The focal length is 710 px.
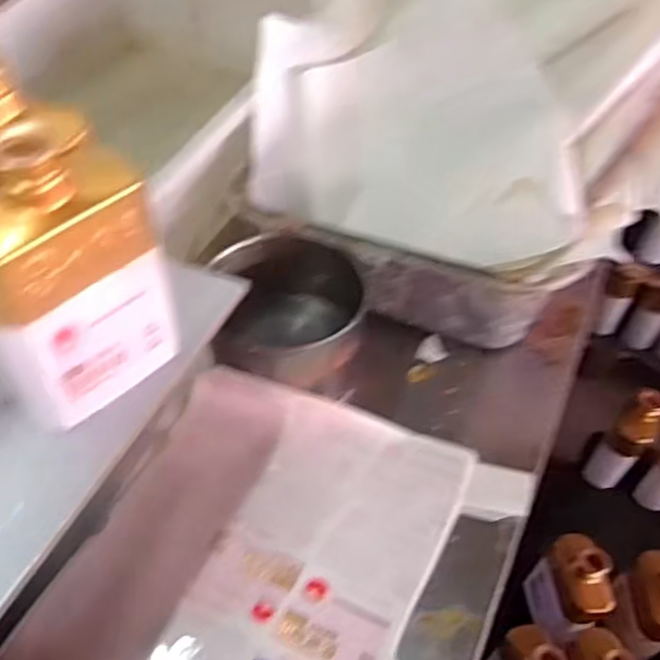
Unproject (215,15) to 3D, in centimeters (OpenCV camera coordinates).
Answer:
(-15.4, -38.6, 98.2)

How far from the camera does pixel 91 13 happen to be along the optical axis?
2.938 feet

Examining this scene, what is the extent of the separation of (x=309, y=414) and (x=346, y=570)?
138mm

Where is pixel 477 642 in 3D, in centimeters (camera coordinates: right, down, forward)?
(9.9, 21.3, 46.1)

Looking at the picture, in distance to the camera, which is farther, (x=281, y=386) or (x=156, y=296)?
(x=281, y=386)

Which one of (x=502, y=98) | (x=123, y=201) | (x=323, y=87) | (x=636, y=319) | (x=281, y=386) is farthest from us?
(x=636, y=319)

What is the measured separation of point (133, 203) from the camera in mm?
399

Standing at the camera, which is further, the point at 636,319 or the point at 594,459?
the point at 636,319

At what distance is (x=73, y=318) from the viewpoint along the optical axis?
15.47 inches

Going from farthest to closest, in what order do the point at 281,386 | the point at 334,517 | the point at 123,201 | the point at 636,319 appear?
the point at 636,319, the point at 281,386, the point at 334,517, the point at 123,201

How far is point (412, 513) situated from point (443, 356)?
0.565 feet

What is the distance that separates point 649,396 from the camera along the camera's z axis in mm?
1088

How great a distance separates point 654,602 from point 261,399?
2.059ft

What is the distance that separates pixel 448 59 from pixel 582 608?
0.655m

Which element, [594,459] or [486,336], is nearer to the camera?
[486,336]

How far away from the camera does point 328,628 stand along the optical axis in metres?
0.462

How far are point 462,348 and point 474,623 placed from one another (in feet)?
0.849

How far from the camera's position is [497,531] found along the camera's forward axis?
0.521 metres

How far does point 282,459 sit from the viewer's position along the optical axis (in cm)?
55.2

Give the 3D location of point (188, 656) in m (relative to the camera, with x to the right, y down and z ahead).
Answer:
(-0.096, 0.221, 0.440)

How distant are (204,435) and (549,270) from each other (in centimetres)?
29.4

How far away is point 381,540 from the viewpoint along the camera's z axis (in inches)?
20.19

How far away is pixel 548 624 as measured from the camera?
0.926 meters
